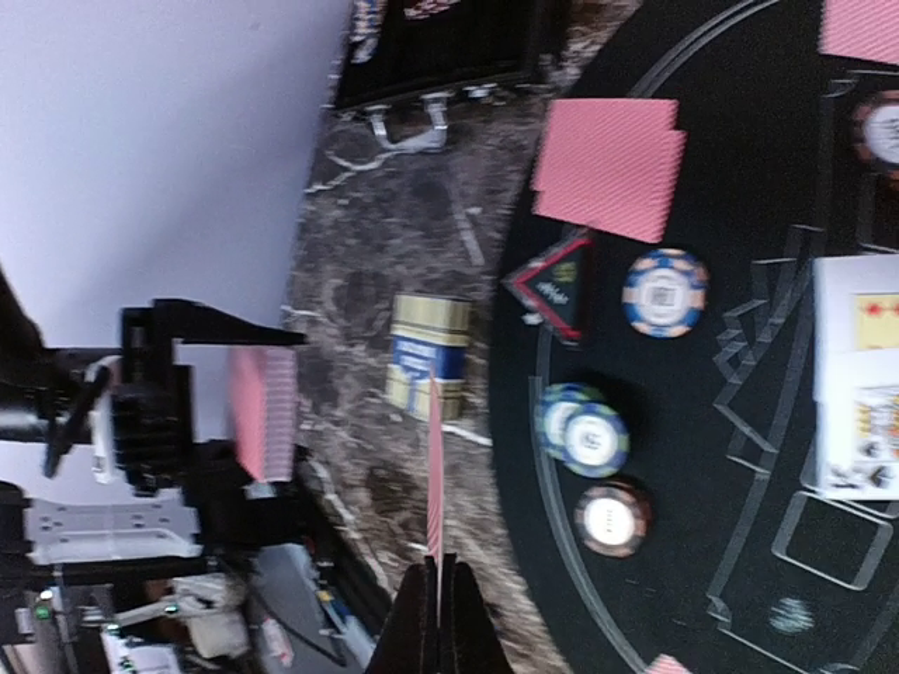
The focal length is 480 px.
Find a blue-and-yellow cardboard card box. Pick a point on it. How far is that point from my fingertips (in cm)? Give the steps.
Where the fingertips would meet: pixel (438, 581), depth ≈ 9.4 cm
Blue-and-yellow cardboard card box: pixel (429, 329), depth ≈ 34.8 cm
Forward = object depth - fingertip depth = 34.8 - 9.4 = 25.4 cm
Right of the fingertips ≈ -0.6 cm
Down from the fingertips ≈ -5.8 cm
Straight-line distance = √(forward² + right² + down²) = √(25.4² + (-0.6)² + (-5.8)²) = 26.1 cm
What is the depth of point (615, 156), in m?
0.24
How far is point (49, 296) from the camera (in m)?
0.48
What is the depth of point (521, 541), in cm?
29.3
